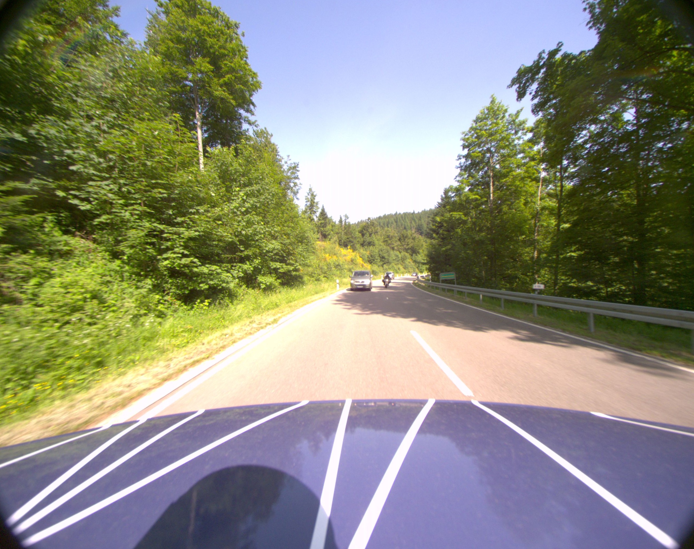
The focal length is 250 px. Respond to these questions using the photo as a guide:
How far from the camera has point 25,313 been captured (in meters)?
5.16

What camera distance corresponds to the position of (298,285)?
69.0 ft

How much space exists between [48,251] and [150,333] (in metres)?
4.25

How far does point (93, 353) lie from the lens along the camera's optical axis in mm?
4979

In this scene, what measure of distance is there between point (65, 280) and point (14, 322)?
5.50ft

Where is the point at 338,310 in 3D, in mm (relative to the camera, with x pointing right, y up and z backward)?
(-367, -1656, -11347)

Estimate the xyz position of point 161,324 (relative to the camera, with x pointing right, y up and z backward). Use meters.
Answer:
(-5.92, -1.59, -7.91)

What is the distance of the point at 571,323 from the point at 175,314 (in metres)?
14.0

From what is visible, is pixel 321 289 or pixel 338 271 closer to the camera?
pixel 321 289

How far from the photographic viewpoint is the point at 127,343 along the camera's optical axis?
5.53m

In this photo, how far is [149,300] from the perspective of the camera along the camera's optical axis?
691cm

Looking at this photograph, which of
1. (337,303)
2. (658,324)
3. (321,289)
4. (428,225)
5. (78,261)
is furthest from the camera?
(428,225)

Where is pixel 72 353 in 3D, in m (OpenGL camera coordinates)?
(-4.75, -1.36, -4.28)

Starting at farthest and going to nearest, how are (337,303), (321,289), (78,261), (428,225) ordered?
(428,225) → (321,289) → (337,303) → (78,261)

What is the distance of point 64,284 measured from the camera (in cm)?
574

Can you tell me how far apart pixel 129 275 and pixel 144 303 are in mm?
2260

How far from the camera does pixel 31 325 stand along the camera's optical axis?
5068 mm

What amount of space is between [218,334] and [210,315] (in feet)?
3.84

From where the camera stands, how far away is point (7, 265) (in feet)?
18.0

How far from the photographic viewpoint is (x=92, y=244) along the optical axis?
910 cm

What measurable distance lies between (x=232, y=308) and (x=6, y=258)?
6.20m

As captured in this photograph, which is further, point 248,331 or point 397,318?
point 397,318
